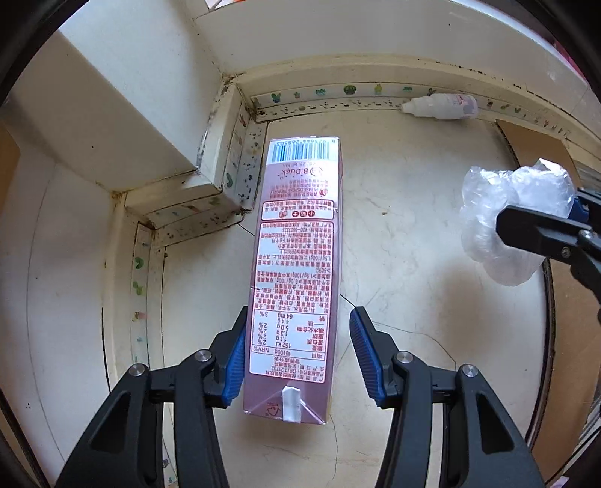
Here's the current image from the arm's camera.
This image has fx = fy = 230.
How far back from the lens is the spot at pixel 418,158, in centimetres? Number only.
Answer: 14.7
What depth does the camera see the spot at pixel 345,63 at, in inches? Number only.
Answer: 5.4
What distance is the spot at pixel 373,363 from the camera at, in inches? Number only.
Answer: 3.0
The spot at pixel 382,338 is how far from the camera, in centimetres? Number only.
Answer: 8.8
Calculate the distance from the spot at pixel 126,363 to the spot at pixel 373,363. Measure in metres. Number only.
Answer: 0.174
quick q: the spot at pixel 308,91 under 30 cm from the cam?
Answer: Yes.
